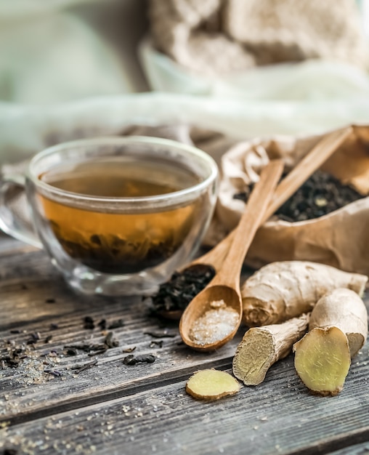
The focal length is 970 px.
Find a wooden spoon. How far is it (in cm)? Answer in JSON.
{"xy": [277, 199], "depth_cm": 50.8}
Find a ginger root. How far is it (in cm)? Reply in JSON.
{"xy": [266, 348], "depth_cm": 41.8}
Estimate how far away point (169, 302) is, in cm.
46.1
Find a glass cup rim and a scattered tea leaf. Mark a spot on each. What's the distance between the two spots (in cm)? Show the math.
Glass cup rim: pixel (125, 141), depth ≈ 52.4 cm
Scattered tea leaf: pixel (139, 359), depth ≈ 43.0 cm
Offset in the image plane ≈ 10.6 cm
Depth offset = 52.4 - 43.0 = 9.4 cm
Total distance = √(offset in the image plane² + depth offset²) = √(10.6² + 9.4²) = 14.2 cm
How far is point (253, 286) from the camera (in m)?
0.456
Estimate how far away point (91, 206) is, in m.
0.457
